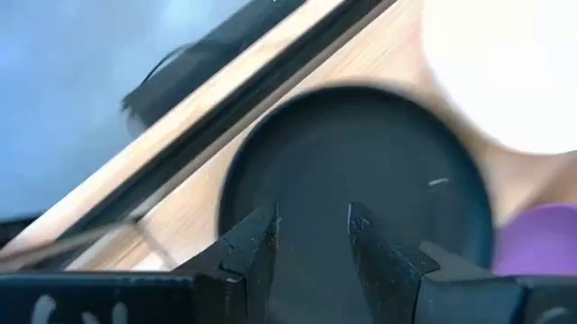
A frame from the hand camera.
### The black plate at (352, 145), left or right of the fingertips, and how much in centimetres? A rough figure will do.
right 4

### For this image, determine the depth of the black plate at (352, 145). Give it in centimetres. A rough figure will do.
23

